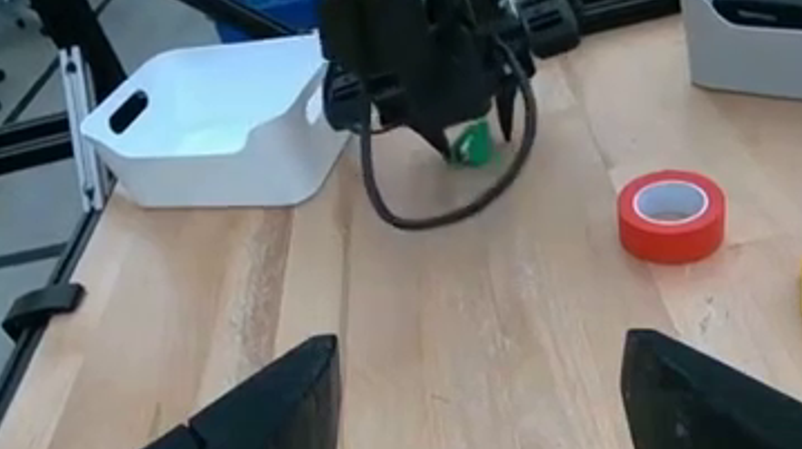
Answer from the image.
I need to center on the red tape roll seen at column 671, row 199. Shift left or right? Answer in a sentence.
To grasp the red tape roll seen at column 671, row 199, the jaws have to slide right.
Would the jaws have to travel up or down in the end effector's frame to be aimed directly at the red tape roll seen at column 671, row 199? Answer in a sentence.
In the end effector's frame, pointing straight at the red tape roll seen at column 671, row 199 requires the gripper to move down.
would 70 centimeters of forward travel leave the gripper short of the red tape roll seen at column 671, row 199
No.
